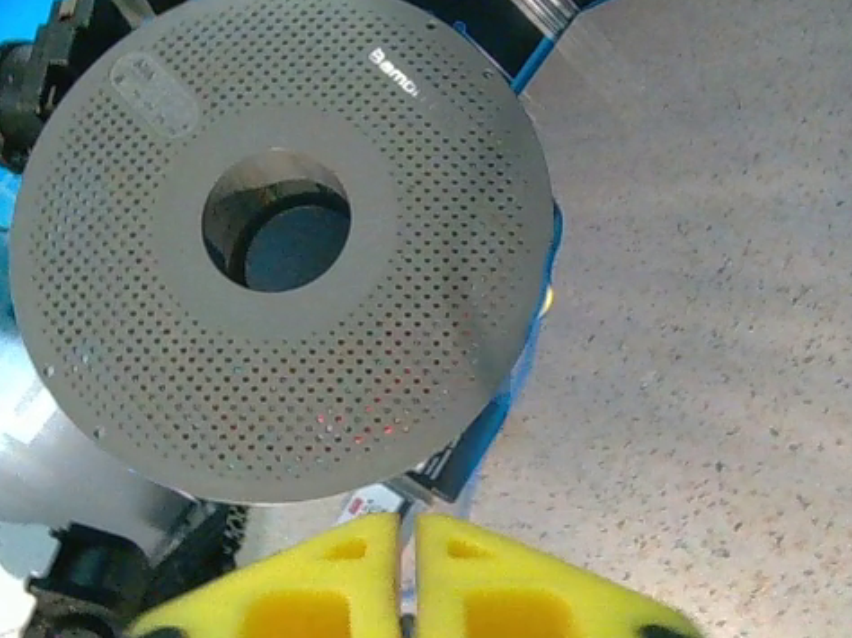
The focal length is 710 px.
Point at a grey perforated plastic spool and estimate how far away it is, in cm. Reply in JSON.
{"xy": [229, 390], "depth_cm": 23.6}
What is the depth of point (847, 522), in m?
0.241
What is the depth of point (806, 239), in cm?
33.5
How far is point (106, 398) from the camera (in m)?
0.239
